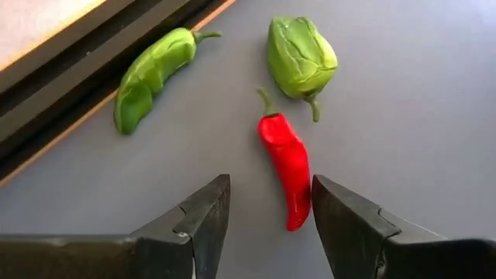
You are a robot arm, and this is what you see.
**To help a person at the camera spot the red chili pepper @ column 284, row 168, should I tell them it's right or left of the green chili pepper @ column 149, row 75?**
right

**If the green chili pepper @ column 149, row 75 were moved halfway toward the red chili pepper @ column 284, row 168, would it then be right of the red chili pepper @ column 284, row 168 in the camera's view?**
no

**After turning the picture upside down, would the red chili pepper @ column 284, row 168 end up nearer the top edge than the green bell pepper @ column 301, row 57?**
yes

